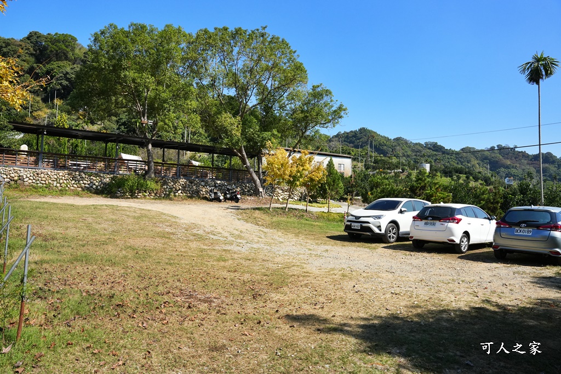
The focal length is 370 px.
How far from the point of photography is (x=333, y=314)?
518cm

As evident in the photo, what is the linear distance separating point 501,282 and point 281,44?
27.4 metres

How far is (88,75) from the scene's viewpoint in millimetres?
26250

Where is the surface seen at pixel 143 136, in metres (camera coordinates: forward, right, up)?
(30.19, -11.07, 4.11)

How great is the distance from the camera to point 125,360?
375 cm

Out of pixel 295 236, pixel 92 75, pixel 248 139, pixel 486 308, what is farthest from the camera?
pixel 248 139

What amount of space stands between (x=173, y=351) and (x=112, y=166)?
26.4 metres

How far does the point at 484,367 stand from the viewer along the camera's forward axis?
365cm

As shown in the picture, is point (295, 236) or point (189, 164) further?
point (189, 164)

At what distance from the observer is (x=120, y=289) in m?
5.95

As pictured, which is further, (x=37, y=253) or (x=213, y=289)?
(x=37, y=253)

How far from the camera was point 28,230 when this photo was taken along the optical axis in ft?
13.9

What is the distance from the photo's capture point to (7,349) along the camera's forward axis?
368cm

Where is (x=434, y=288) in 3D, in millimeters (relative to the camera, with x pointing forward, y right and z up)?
(6668, 2738, -1806)

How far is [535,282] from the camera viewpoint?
23.5 feet

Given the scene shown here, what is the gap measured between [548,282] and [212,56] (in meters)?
28.8

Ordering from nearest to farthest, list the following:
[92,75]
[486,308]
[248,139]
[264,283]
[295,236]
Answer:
[486,308]
[264,283]
[295,236]
[92,75]
[248,139]

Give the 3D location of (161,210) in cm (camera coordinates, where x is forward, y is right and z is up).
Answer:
(1925, -613, -121)

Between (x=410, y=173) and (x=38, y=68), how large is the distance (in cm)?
7484

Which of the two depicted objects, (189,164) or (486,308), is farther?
(189,164)

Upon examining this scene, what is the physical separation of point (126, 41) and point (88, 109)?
658cm

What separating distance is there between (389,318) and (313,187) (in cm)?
1812

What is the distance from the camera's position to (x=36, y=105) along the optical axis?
68.2 metres
